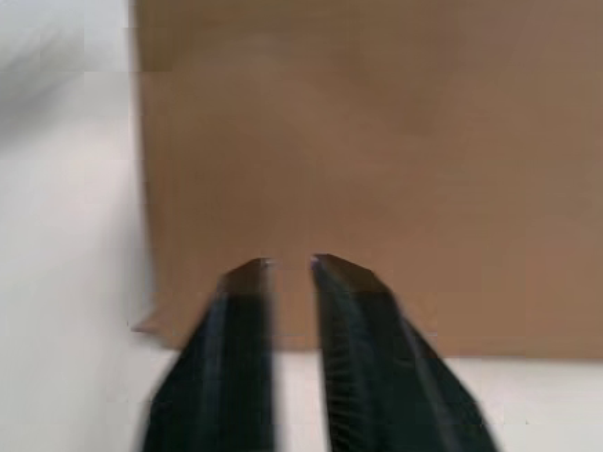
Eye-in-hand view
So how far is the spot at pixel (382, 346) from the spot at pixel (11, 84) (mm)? Measured point to point, the spot at pixel (382, 346) and the spot at pixel (11, 84) are 388 mm apart.
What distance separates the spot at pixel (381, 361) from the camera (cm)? From the lens, the spot at pixel (381, 361) is about 6.8 cm away.
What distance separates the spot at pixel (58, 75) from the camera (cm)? The range from the camera to the spot at pixel (58, 75) is 37.7 cm.
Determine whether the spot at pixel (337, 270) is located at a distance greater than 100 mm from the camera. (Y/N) N
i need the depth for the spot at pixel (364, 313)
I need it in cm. In this image, the depth of the spot at pixel (364, 313) is roughly 7.4 cm.
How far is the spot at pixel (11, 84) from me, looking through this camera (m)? The estimated depth of the spot at pixel (11, 84) from the camera is 0.371 m.
